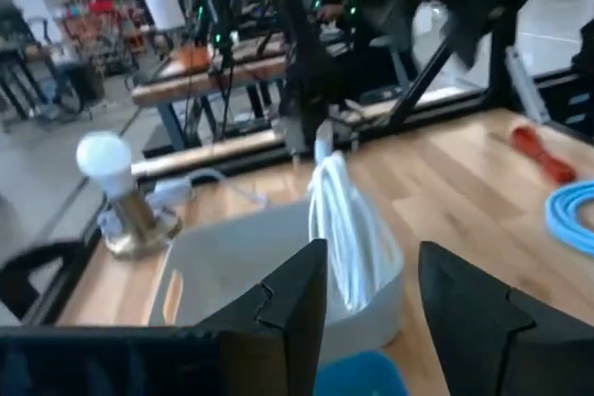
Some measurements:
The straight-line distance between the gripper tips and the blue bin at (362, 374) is 6 in.
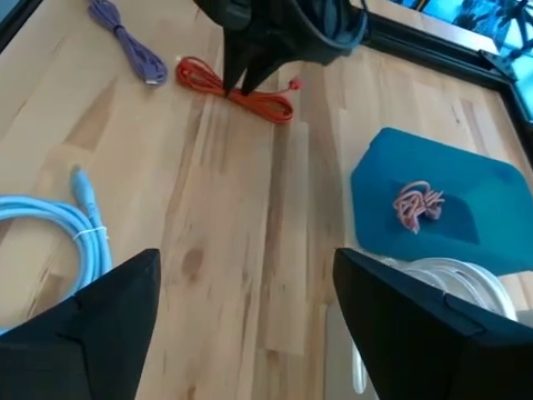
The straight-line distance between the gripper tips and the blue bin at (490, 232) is 17 in.
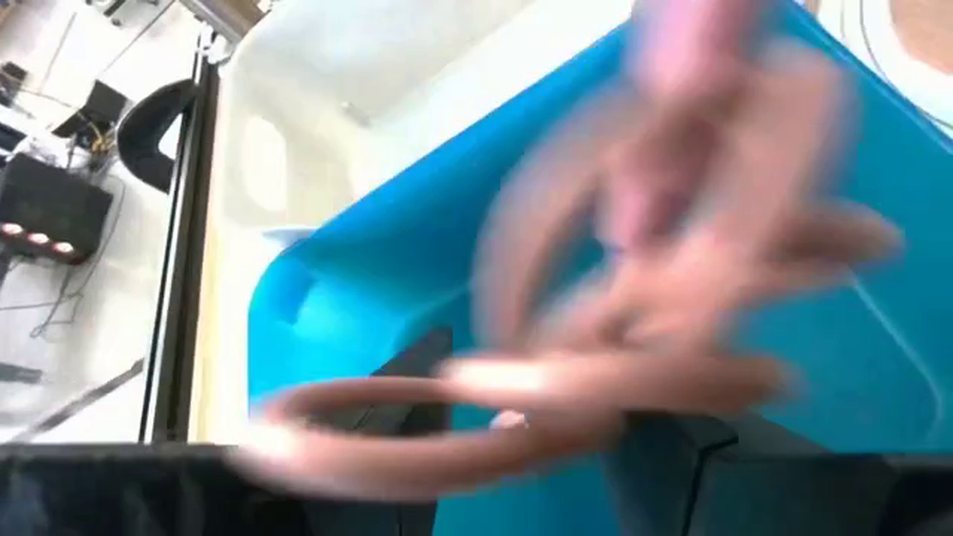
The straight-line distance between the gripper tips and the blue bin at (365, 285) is 4 in.
